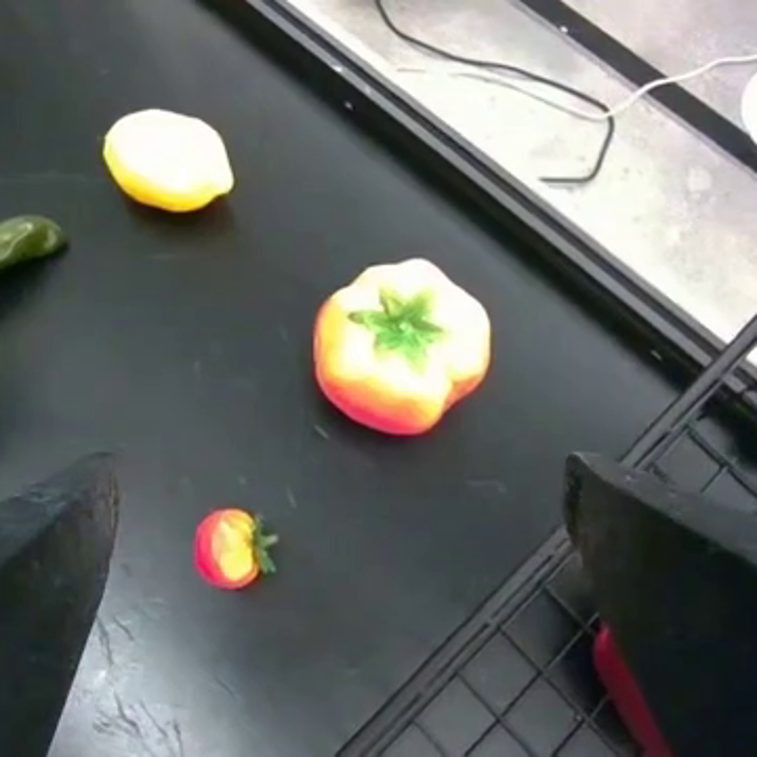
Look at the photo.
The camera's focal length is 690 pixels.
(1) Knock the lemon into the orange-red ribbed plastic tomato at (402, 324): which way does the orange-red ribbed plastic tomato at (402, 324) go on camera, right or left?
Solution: right
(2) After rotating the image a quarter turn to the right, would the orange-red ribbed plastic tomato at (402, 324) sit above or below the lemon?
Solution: below
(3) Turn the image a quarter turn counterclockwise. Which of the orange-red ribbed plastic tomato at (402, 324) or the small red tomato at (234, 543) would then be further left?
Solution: the orange-red ribbed plastic tomato
